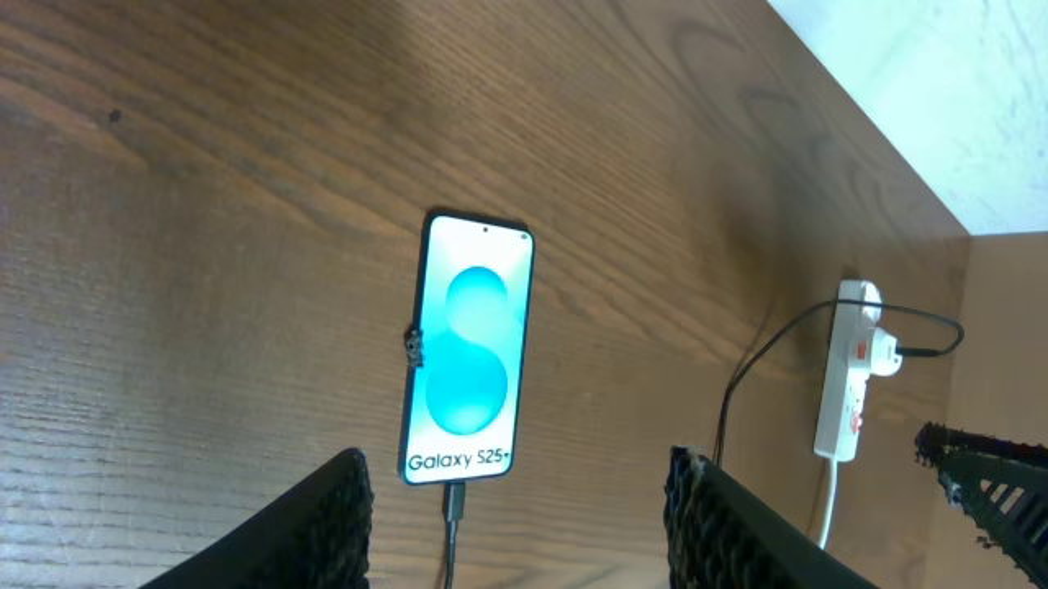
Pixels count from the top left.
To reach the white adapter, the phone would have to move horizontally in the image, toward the right.
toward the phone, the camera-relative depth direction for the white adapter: closer
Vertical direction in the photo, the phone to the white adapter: down.
